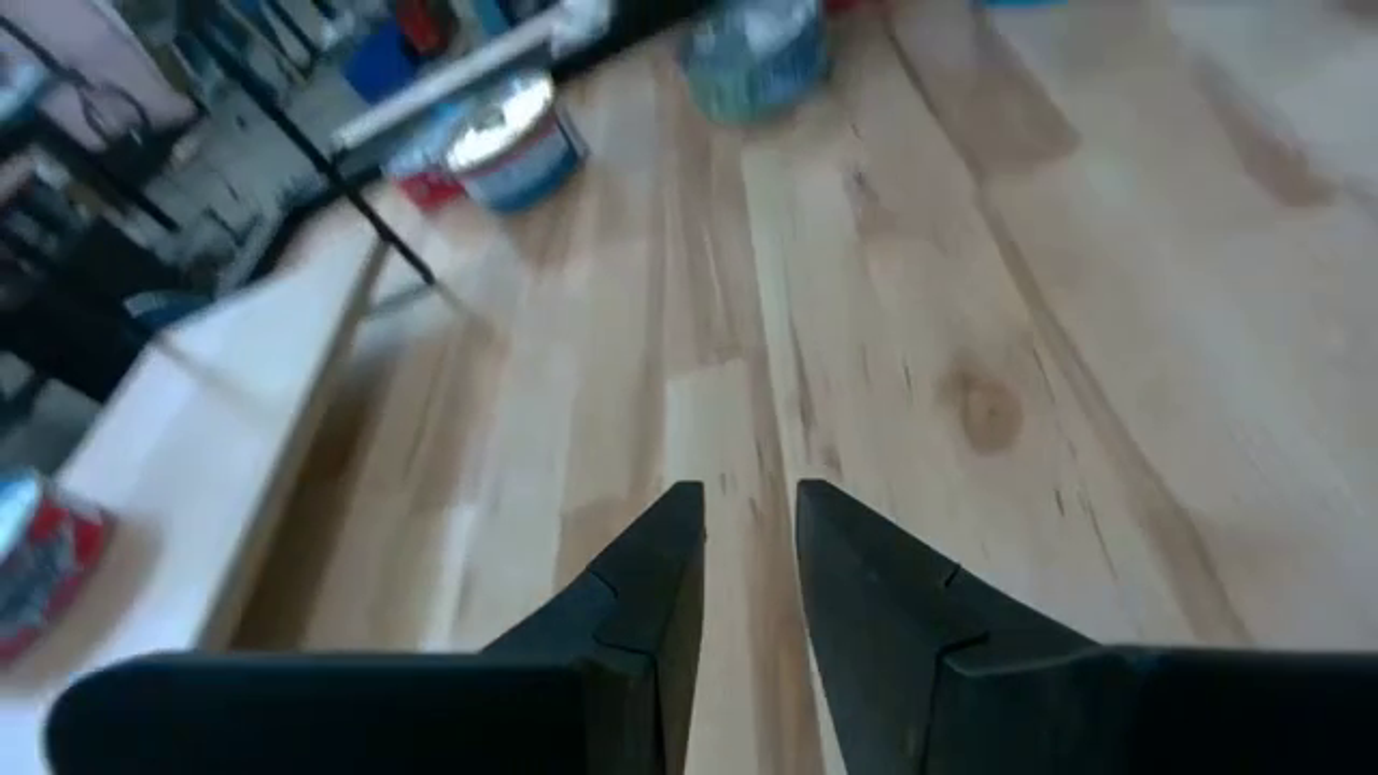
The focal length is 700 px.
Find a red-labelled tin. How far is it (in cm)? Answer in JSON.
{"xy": [54, 528], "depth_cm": 29.6}
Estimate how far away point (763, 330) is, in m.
0.274
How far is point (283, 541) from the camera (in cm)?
33.2
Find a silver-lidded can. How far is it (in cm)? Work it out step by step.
Pixel: (513, 151)
Edge pixels: (459, 176), (565, 114)
Size in pixels = sqrt((565 - 459)^2 + (176 - 114)^2) = 123 px
Real size: about 7.4 cm
Distance = focal length * real size / size in pixels = 700 * 7.4 / 123 = 42.1 cm
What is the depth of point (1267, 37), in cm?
24.7
